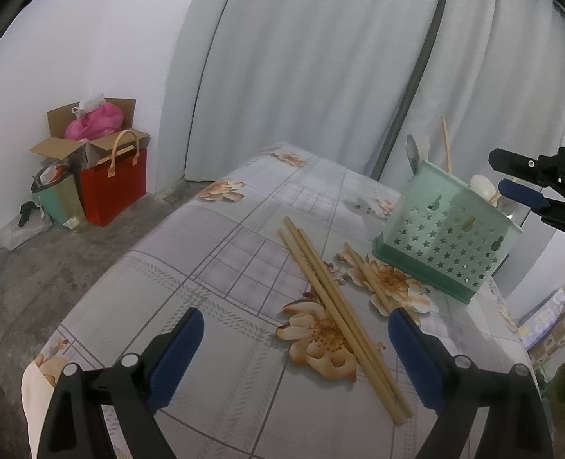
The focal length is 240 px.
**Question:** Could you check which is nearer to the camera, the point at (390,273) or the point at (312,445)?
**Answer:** That would be the point at (312,445).

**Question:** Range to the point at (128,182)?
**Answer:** The point at (128,182) sits about 35 inches away.

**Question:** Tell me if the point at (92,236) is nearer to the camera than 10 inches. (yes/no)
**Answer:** no

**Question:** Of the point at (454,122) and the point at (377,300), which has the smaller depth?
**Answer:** The closer one is the point at (377,300).

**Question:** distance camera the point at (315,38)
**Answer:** 31 inches from the camera.

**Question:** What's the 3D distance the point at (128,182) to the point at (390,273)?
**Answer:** Just about 41 inches.

